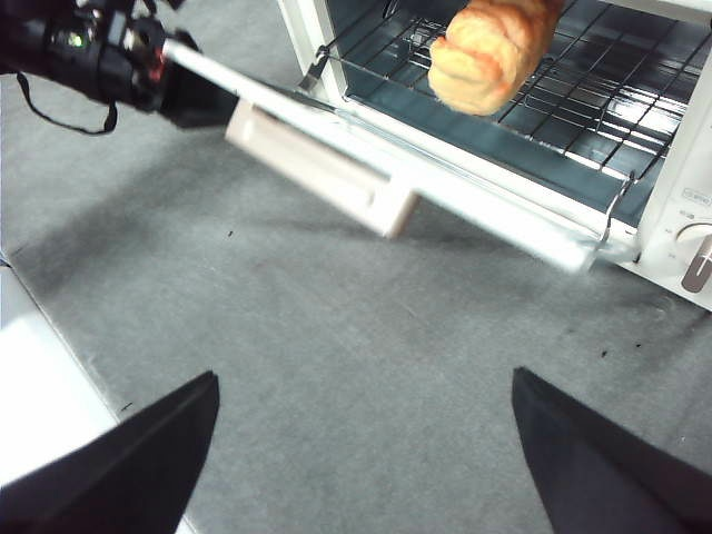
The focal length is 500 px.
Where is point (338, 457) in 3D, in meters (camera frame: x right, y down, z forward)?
(-0.017, 0.123, 0.322)

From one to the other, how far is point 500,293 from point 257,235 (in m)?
0.21

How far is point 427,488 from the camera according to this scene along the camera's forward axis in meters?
0.30

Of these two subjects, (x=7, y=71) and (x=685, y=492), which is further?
(x=7, y=71)

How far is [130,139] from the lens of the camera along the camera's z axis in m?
0.54

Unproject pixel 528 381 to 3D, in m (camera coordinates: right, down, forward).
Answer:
(0.036, 0.026, 0.112)

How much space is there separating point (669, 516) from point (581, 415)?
28 mm

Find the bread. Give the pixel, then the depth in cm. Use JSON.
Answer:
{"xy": [490, 57], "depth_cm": 31.2}

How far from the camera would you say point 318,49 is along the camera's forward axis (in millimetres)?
406

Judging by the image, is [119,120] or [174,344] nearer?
[174,344]

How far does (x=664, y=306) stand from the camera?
1.098 ft

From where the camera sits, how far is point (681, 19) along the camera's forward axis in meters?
0.20

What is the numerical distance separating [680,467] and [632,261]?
27.3cm

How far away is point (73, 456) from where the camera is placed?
0.272 ft

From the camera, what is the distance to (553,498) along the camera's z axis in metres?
0.10

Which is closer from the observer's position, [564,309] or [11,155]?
[564,309]

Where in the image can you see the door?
(445, 184)

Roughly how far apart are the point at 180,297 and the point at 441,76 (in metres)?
0.27

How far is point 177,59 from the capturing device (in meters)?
0.34
